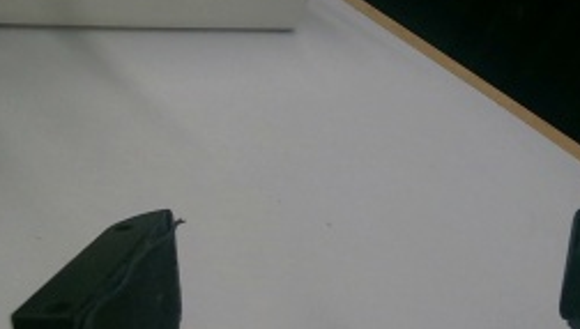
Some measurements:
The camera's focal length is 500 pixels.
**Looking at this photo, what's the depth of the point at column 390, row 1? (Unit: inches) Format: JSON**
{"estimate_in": 62.6}

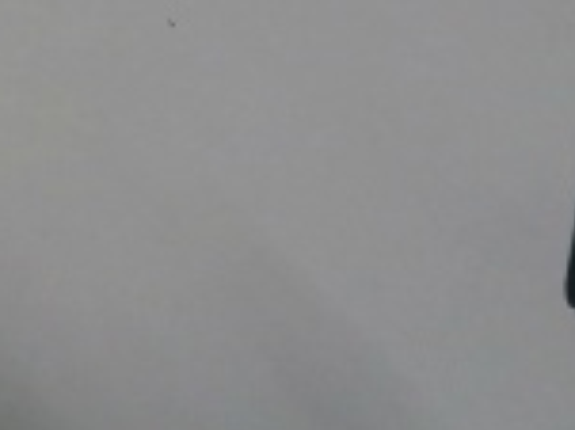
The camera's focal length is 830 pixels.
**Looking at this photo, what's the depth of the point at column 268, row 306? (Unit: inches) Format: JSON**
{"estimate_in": 7.1}

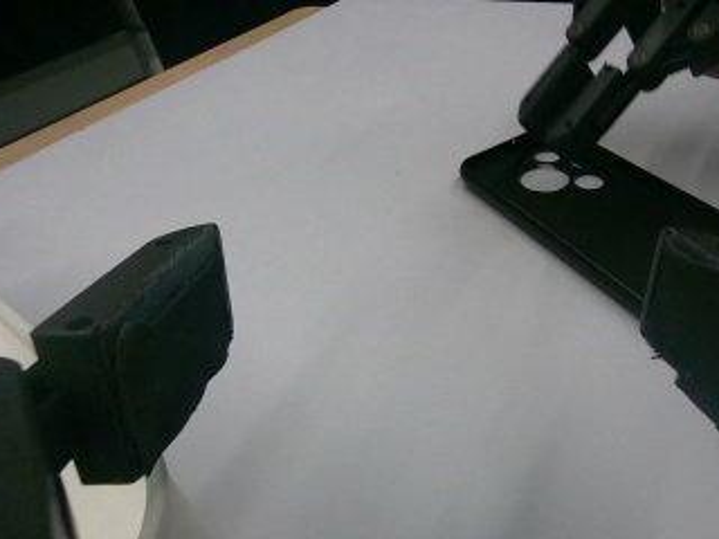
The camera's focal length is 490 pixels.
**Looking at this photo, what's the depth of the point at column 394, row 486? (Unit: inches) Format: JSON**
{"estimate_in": 6.6}

